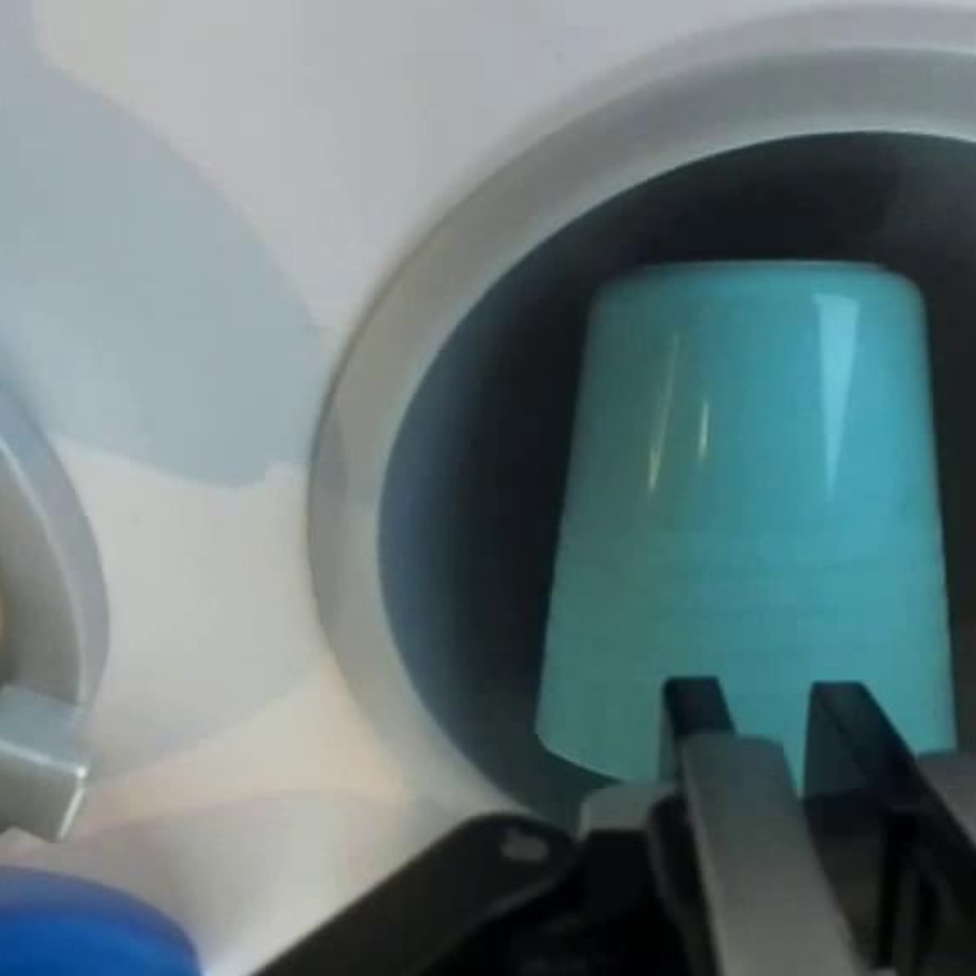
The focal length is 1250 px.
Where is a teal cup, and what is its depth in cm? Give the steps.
Pixel: (746, 561)
Edge pixels: (561, 522), (939, 522)
Size in the image = 939 − 561 = 378 px
True size ≈ 5.2 cm
Depth = focal length × true size / size in the image = 1250 × 5.2 / 378 = 17.2 cm
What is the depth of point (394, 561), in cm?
20.1
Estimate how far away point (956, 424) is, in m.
0.197
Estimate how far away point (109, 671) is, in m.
0.215
